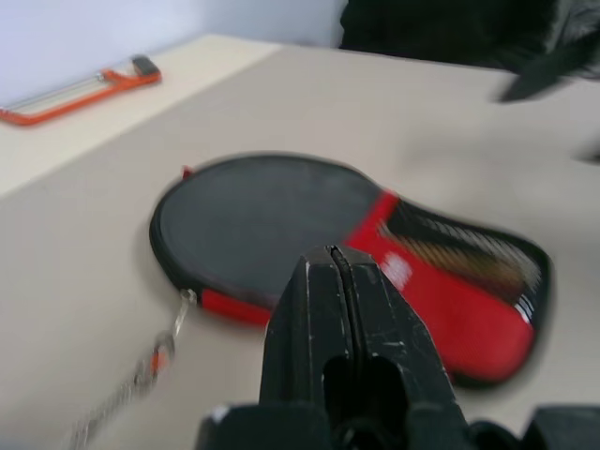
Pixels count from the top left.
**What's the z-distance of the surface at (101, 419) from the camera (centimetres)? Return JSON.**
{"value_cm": 18.9}

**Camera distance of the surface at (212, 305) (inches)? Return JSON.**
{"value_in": 9.1}

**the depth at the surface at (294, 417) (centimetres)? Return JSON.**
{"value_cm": 5.2}

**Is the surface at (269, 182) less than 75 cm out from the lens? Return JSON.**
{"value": true}

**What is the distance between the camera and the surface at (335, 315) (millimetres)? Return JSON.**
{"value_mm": 65}

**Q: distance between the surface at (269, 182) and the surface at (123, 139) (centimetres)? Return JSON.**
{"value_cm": 22.9}

